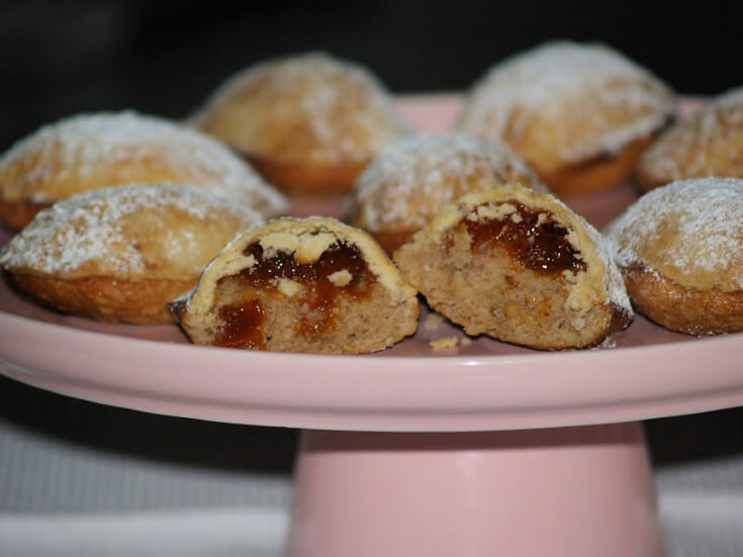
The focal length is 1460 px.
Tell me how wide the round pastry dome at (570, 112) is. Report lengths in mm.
Approx. 68 mm

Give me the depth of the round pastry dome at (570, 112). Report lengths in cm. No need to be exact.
Approx. 48 cm

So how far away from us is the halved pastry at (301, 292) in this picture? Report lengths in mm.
Approx. 355 mm

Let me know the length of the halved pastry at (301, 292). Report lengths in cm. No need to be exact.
Approx. 6 cm

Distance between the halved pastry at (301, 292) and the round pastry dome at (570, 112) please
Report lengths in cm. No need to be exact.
Approx. 16 cm

